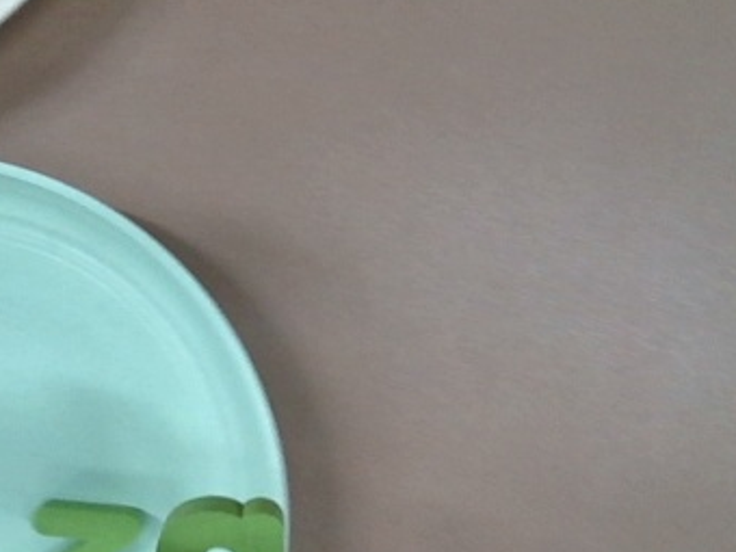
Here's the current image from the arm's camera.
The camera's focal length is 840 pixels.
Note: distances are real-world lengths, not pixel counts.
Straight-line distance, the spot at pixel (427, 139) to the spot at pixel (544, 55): 4 centimetres.
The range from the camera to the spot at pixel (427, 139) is 25 centimetres.
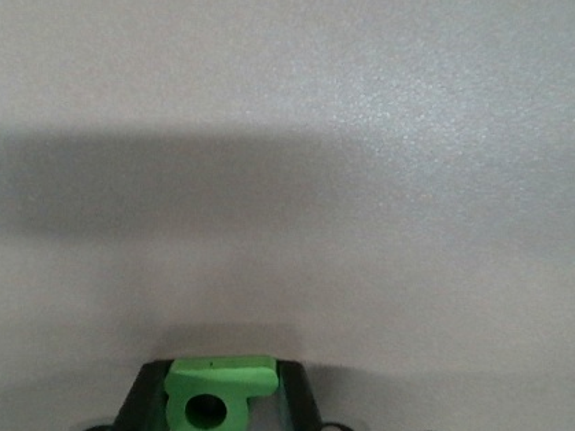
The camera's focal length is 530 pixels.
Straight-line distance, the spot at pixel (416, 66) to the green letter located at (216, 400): 11 centimetres.
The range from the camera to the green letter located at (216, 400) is 16 centimetres.
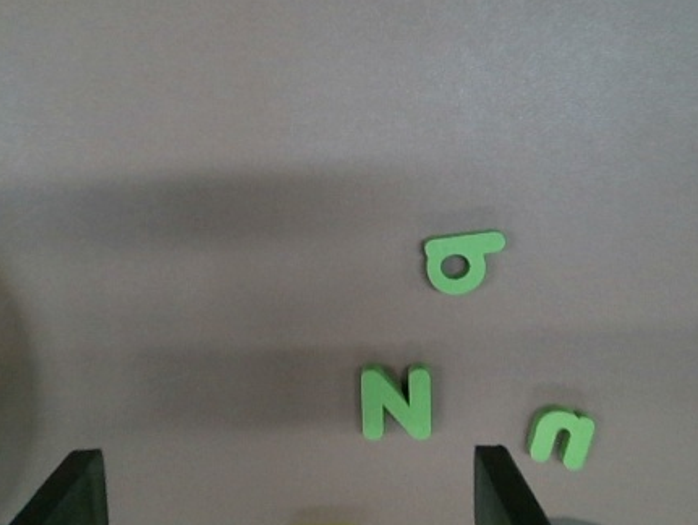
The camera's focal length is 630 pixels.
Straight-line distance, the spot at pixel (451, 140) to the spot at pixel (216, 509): 20 centimetres.
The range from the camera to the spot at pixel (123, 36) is 25 centimetres.
